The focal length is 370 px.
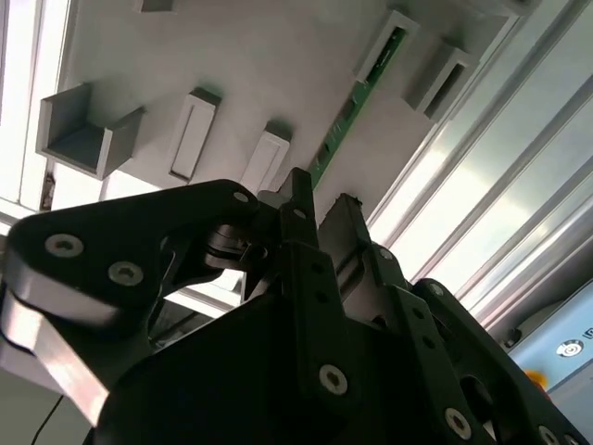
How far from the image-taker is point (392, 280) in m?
0.112

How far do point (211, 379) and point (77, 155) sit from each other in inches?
7.52

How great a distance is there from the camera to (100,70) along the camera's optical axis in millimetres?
212

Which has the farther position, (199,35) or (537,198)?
(537,198)

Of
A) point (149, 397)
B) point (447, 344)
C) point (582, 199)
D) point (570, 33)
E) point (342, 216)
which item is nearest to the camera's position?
point (149, 397)

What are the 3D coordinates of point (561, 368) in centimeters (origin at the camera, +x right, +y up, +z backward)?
(20.1, -11.2, -27.3)

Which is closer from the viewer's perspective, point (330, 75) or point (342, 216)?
point (342, 216)

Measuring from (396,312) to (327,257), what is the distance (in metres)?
0.023

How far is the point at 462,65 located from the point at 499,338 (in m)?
0.238

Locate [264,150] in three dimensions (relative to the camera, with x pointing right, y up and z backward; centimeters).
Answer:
(-1.8, 4.1, -22.1)

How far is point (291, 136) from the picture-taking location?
22.6cm

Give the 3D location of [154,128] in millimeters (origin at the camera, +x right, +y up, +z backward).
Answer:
(-88, 57, -227)

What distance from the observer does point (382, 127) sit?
22.0cm

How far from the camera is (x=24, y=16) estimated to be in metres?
0.206

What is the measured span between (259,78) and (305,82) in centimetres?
2.6

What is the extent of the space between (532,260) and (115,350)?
0.294 metres

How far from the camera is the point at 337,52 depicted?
20.0 centimetres

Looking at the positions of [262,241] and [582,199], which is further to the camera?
[582,199]

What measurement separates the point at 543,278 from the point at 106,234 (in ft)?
1.023

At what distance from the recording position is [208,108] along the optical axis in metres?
0.209

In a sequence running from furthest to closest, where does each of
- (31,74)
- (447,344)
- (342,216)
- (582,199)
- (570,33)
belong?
1. (582,199)
2. (31,74)
3. (570,33)
4. (342,216)
5. (447,344)

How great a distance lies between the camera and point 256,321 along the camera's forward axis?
0.258 ft

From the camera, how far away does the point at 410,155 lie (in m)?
0.229
